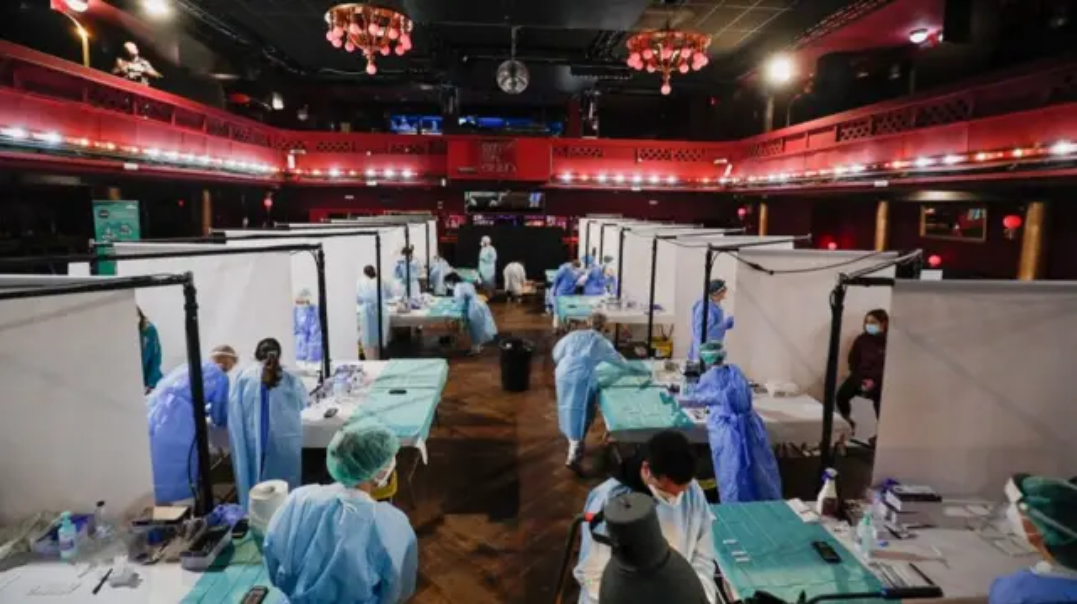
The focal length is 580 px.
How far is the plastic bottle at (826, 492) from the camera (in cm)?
348.1
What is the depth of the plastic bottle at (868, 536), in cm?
316.3
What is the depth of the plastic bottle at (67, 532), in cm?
297.3
